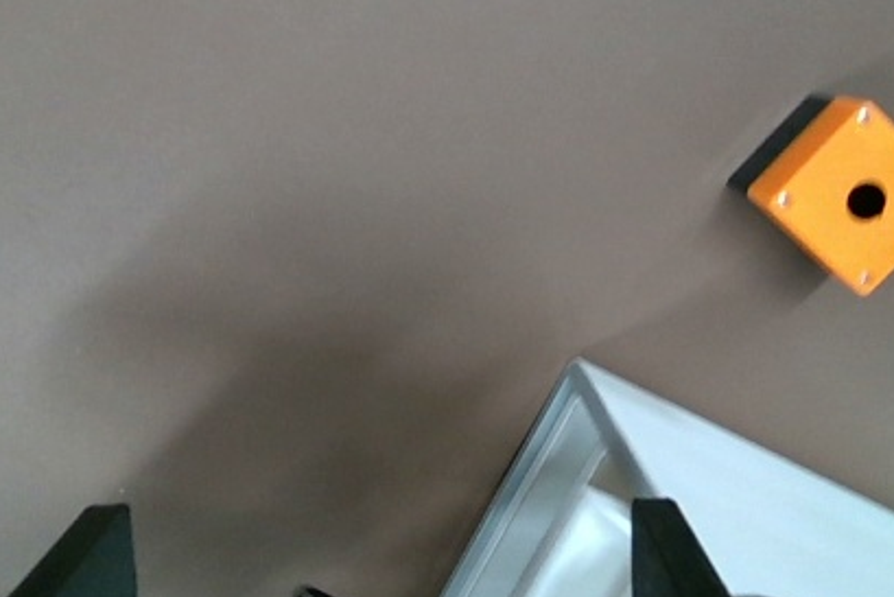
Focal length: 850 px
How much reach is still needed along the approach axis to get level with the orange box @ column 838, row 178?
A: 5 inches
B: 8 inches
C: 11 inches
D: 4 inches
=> C
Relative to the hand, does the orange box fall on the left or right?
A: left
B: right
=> B
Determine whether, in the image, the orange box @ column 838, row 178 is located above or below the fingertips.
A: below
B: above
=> B
